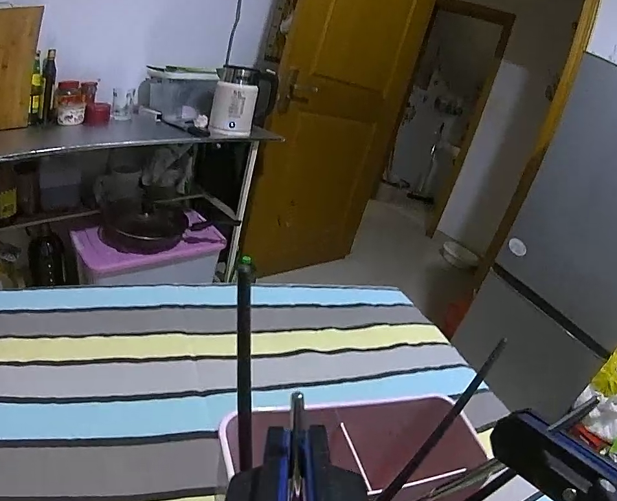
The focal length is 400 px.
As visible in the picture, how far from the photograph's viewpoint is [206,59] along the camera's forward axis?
1.498 metres

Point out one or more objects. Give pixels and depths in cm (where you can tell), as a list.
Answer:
- striped tabletop (39, 408): 26.7 cm
- grey refrigerator (616, 226): 86.5 cm
- thin metal utensil (297, 408)
- pink basket (461, 428)

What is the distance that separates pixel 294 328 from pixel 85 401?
0.867 ft

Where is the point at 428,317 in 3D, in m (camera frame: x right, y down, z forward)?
(0.631, 0.333, 2.011)

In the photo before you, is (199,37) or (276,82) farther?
(199,37)

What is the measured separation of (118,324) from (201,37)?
142.3cm

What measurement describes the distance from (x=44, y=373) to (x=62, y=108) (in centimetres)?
115.2

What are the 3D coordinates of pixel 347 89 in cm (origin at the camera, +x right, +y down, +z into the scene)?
(17.3, -71.6, 165.0)

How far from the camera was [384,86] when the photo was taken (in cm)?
179.4

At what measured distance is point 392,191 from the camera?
3625 millimetres

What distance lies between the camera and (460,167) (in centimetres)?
292.1

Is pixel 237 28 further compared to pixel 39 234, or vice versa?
pixel 237 28

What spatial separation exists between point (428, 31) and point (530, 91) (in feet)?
3.733

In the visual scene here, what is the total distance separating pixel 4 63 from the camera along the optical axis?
0.900 m

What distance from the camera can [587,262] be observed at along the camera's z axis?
93.6 centimetres

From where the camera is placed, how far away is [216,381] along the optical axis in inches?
14.20

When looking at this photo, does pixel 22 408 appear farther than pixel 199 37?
No

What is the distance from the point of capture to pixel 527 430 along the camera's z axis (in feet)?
0.361
